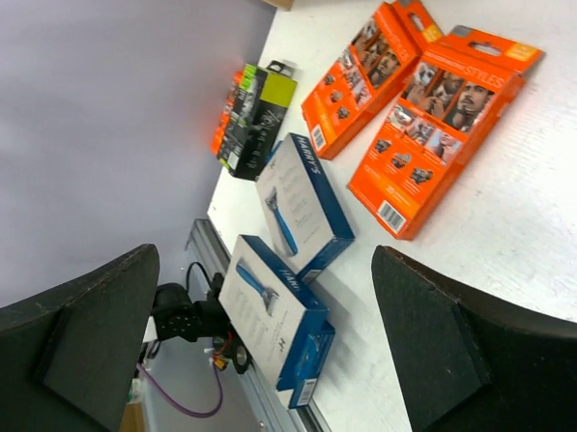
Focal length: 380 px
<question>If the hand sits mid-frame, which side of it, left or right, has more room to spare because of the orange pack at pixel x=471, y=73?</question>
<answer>left</answer>
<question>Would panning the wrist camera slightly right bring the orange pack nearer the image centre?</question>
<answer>yes</answer>
